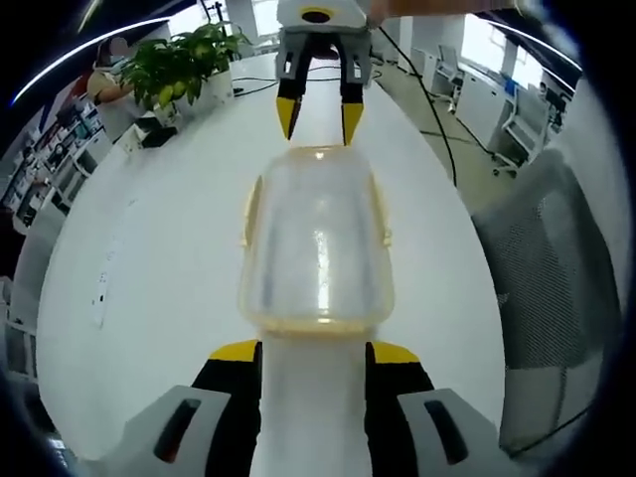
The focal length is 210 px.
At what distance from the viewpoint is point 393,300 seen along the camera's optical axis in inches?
7.85

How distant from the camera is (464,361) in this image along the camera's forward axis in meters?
0.158

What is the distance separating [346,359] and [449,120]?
118.75 inches

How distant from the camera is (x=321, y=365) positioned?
0.173 meters

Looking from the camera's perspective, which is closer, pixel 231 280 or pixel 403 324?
pixel 403 324

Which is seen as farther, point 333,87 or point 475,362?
point 333,87

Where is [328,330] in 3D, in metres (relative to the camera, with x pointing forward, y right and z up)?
(0.187, 0.013, -0.079)

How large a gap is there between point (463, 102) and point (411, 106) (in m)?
0.740

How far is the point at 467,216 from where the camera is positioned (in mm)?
247

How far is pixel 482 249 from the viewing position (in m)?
0.220

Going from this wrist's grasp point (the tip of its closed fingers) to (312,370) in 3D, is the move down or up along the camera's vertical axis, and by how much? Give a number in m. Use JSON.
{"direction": "down", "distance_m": 0.064}

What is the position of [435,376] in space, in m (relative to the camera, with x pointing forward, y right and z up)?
(0.156, 0.122, -0.131)

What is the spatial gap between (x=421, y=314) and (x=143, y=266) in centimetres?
36.8

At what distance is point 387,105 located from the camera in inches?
16.41

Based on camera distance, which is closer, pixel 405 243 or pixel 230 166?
pixel 405 243

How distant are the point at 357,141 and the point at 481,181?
1.878 m

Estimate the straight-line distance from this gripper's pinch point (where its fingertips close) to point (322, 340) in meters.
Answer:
0.072

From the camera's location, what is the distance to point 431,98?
2264 millimetres

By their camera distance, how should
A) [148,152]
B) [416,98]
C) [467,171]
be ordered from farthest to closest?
[416,98] > [467,171] > [148,152]

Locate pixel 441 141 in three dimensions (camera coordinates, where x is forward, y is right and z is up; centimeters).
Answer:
(167.7, 130.9, 108.2)

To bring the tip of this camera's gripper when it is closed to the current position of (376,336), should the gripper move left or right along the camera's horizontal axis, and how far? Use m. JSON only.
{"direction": "right", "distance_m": 0.062}

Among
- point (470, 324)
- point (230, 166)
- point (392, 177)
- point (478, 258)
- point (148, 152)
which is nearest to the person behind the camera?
point (470, 324)

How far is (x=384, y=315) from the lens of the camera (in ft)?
0.619

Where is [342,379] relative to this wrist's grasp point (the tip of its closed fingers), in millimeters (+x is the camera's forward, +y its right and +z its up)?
(41, 28, -72)

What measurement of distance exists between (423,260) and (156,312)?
332 millimetres

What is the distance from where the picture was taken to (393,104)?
42.2 centimetres

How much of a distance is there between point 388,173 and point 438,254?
0.143 metres
